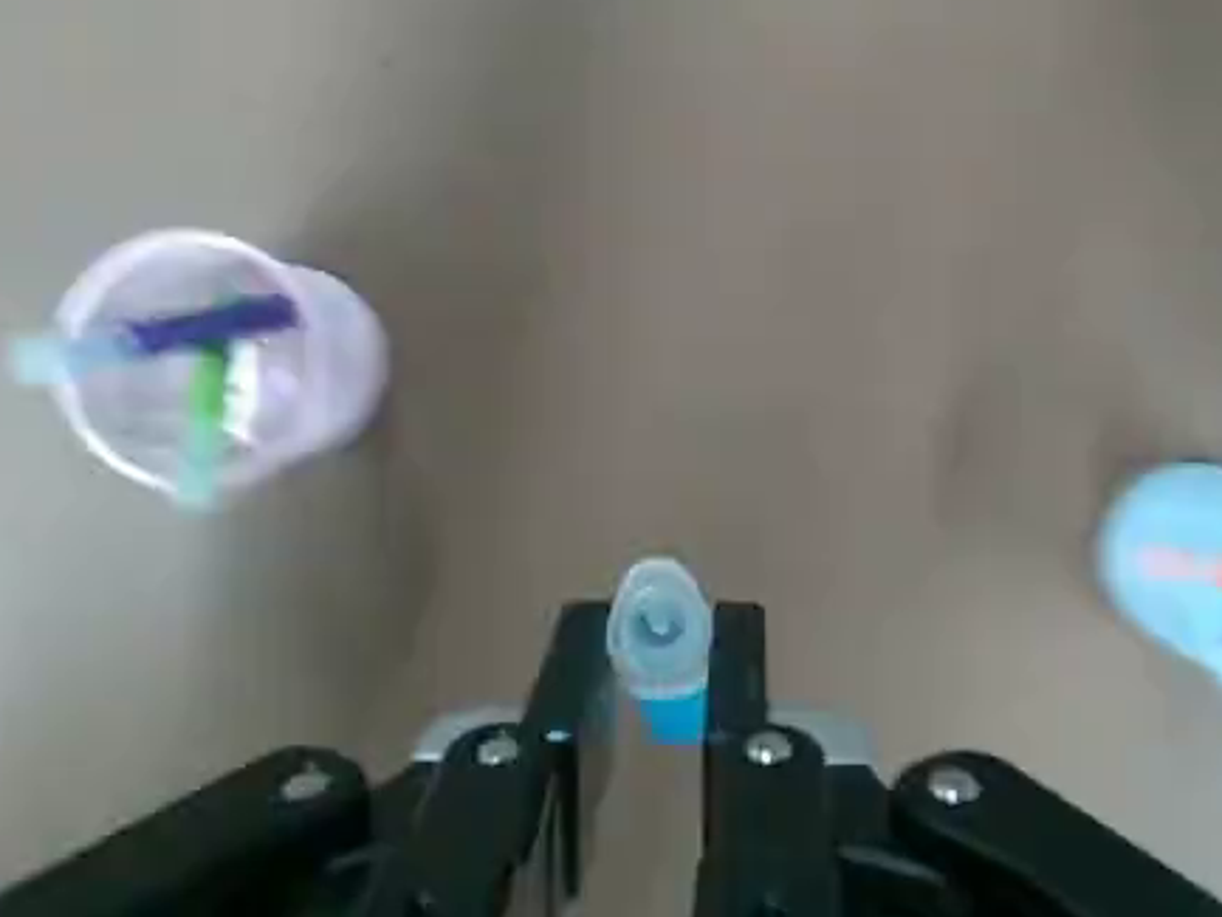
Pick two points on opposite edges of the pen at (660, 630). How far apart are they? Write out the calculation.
Physical size ≈ 2.5 cm
Edge pixels: (660, 557), (660, 740)
Size in pixels = 740 - 557 = 183 px
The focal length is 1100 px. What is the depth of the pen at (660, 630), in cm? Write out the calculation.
Depth = focal length * physical size / size in pixels = 1100 * 2.5 / 183 = 15.0 cm
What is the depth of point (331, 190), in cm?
47.6
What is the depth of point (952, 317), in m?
0.493
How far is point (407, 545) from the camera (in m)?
0.471
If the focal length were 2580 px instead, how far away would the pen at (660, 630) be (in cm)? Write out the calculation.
Depth = focal length * physical size / size in pixels = 2580 * 2.5 / 183 = 35.2 cm
